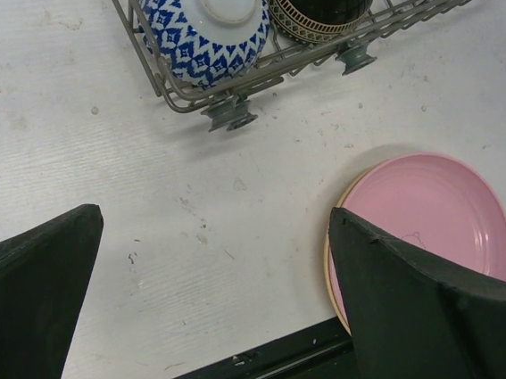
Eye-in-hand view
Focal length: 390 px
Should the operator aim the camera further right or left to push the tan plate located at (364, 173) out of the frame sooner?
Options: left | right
left
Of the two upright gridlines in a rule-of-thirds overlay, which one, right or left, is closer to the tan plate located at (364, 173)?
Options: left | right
right
